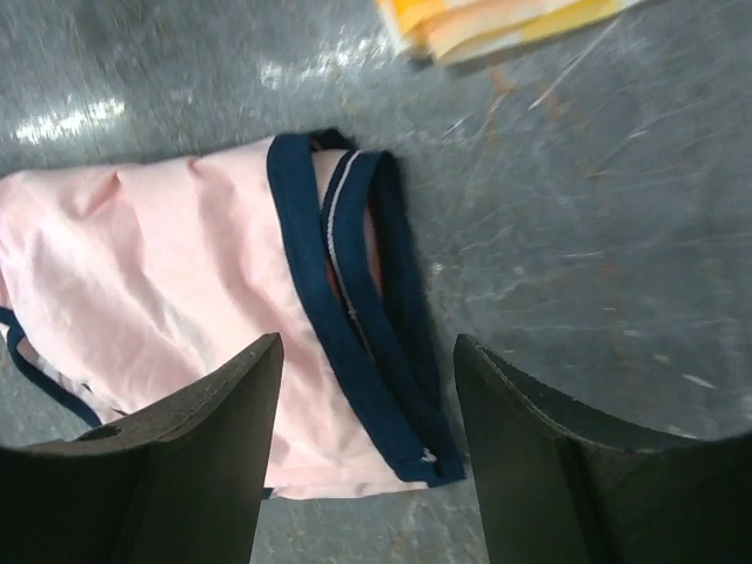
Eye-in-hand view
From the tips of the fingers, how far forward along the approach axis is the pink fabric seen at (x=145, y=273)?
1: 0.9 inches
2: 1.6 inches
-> 2
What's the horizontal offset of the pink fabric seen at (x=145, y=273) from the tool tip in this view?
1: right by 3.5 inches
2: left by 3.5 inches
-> 2
